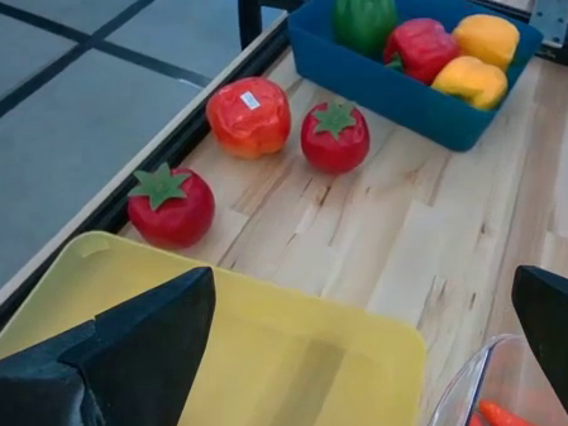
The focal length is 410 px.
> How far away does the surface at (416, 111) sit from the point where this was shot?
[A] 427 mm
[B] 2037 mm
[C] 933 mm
A
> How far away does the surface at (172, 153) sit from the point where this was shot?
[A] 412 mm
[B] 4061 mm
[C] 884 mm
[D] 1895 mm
A
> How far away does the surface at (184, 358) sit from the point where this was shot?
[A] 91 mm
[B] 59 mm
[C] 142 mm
A
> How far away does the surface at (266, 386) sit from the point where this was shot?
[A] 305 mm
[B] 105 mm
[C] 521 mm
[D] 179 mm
A
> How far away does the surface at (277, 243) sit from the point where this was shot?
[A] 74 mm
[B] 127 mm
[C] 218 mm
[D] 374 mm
D
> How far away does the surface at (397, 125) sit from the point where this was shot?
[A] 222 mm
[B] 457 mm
B
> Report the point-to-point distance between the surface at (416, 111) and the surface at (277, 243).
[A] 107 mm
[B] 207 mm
B
